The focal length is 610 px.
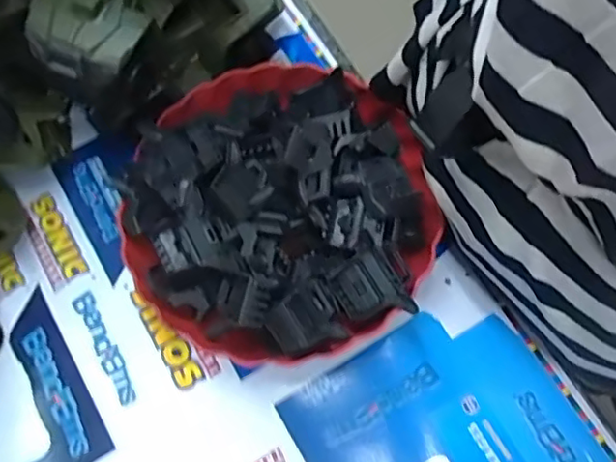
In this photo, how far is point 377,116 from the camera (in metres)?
0.510

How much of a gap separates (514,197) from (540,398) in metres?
0.192

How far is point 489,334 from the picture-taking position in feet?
1.583

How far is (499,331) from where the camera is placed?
48.2 centimetres

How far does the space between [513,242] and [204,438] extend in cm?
27.4

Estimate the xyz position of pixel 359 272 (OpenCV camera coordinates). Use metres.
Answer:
(0.037, 0.030, 0.445)

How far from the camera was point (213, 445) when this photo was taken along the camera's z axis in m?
0.469

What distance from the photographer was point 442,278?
19.62 inches

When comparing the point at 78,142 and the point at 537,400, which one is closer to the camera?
the point at 537,400

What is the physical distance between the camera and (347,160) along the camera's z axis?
1.561 ft

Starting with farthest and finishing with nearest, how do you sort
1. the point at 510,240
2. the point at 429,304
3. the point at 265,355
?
the point at 429,304 > the point at 265,355 > the point at 510,240

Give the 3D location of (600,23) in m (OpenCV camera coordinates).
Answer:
(0.107, -0.076, 0.222)

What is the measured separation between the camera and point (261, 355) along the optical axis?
0.445m

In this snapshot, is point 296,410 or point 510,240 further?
point 296,410

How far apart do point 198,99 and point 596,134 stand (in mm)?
341

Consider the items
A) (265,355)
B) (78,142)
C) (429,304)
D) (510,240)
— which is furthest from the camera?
(78,142)

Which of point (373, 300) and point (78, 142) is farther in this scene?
point (78, 142)

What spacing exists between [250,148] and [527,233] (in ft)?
0.752

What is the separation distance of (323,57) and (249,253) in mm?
230

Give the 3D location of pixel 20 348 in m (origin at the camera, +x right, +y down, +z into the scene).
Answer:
(-0.233, 0.096, 0.502)

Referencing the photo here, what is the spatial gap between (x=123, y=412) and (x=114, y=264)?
0.406 ft

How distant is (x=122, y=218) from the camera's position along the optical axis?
475mm

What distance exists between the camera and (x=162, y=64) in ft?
1.732
